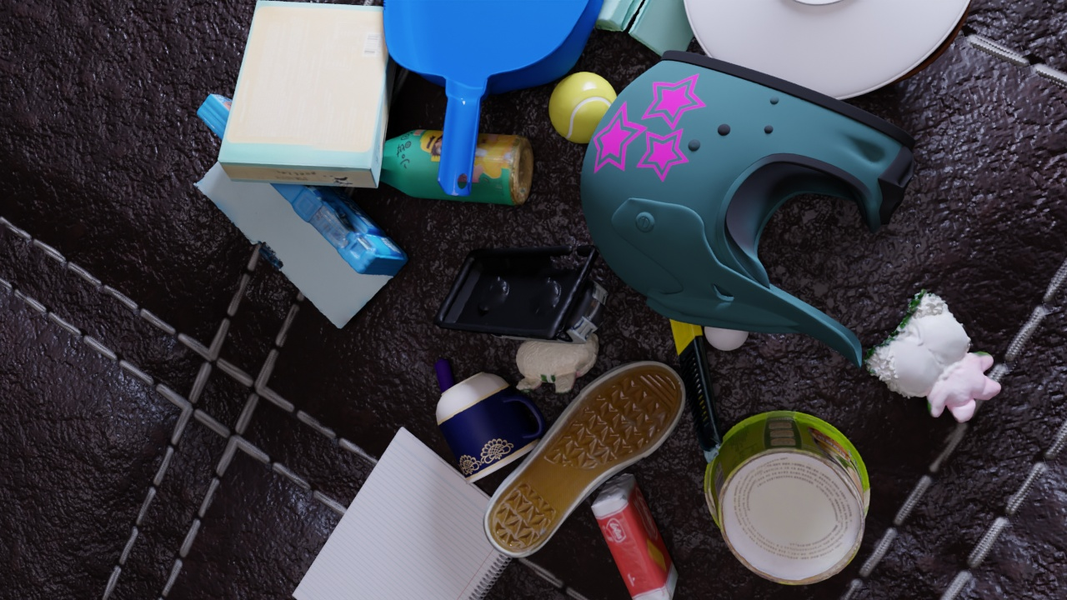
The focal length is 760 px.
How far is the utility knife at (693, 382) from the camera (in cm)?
71.7
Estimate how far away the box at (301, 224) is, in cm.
79.7
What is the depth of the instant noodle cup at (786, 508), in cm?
68.0
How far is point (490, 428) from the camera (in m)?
0.710
